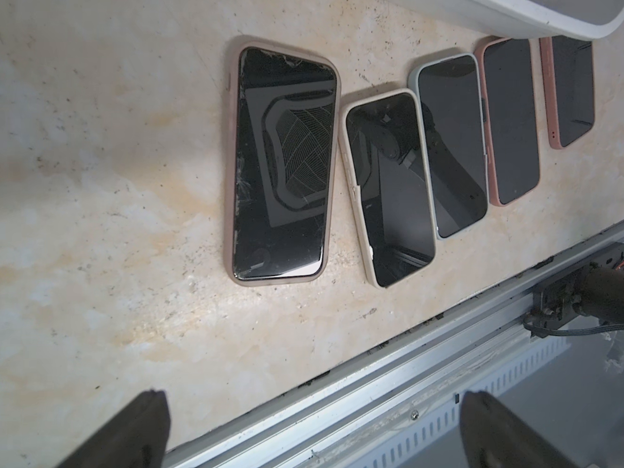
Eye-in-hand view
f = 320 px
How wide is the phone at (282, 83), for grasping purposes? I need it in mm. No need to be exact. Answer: Roughly 79mm.
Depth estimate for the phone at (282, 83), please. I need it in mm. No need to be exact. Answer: Around 216mm.
